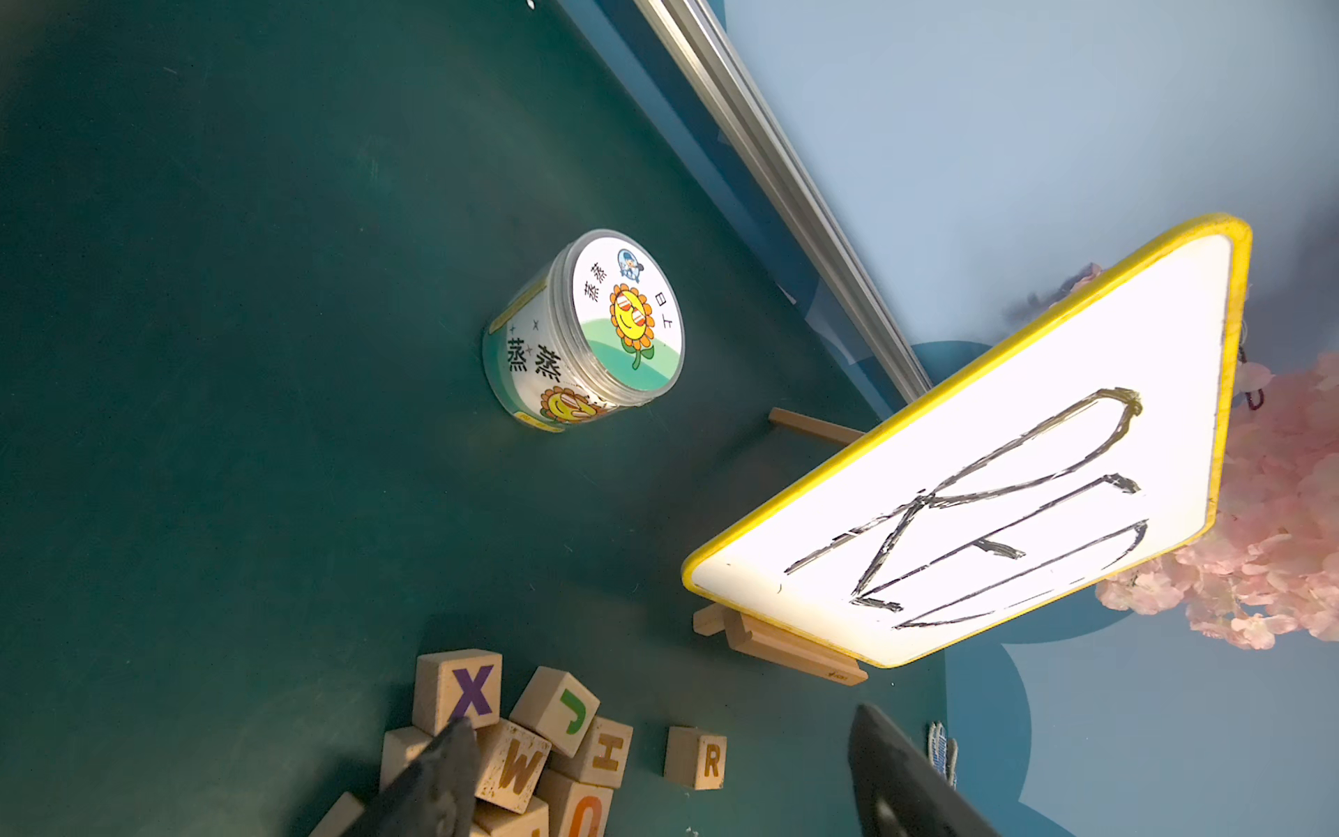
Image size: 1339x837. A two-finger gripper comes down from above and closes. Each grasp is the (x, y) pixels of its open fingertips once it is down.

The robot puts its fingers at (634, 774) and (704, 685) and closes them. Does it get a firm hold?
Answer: No

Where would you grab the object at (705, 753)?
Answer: [[658, 786], [705, 719]]

